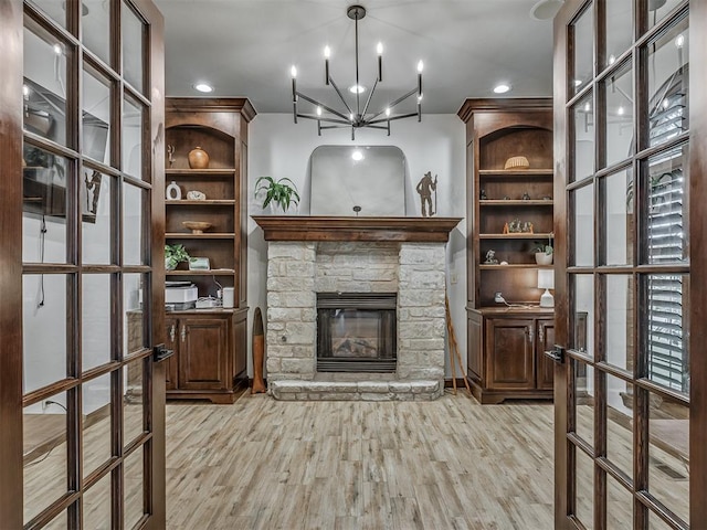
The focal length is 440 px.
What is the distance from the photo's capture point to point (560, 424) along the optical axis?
172 centimetres

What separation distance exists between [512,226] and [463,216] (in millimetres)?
499

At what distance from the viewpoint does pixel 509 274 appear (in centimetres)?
467

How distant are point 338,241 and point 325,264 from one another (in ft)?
1.11

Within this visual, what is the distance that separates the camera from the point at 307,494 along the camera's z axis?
2.44 meters

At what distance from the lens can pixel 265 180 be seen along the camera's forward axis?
4711mm

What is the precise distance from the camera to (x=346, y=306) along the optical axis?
15.0 feet

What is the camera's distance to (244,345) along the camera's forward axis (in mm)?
4621

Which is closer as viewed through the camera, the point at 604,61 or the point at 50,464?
the point at 50,464

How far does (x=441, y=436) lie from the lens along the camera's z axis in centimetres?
333

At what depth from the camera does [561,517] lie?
5.62ft

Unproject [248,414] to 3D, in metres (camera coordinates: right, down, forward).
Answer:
(-0.92, 1.31, 3.88)

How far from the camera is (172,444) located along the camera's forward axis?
3191 mm

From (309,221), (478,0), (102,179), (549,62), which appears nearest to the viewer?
(102,179)

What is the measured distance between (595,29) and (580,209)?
600mm

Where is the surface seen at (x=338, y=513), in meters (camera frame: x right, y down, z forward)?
(-0.08, 1.26, 2.24)

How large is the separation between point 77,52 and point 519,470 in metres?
3.00

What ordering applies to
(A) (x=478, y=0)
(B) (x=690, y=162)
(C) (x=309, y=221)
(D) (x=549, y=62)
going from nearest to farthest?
(B) (x=690, y=162) < (A) (x=478, y=0) < (D) (x=549, y=62) < (C) (x=309, y=221)

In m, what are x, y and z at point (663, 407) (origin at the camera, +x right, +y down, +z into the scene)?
(0.80, 0.37, 1.14)

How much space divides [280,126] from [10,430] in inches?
165

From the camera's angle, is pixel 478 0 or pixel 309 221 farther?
pixel 309 221

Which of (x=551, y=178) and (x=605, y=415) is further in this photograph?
(x=551, y=178)

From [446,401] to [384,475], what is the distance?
173cm
